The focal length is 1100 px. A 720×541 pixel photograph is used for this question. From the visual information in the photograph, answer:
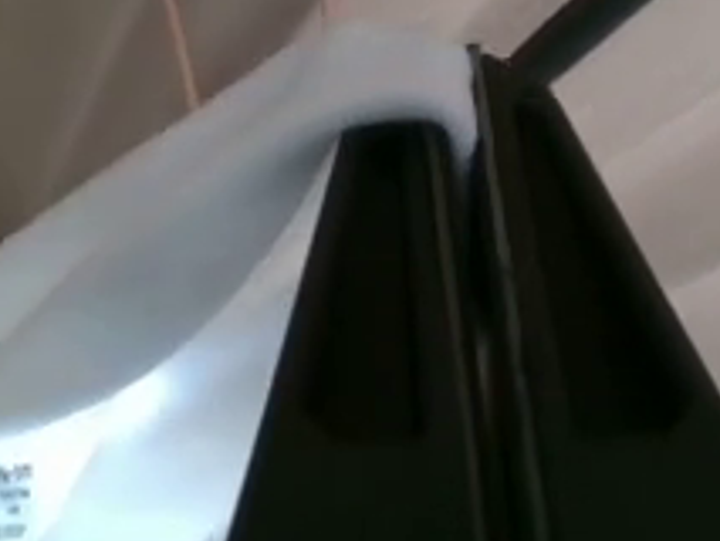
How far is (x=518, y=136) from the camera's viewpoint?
0.109 meters

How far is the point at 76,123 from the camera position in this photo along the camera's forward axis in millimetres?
919

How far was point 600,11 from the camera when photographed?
1.146 feet

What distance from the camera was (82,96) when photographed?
87.8 centimetres
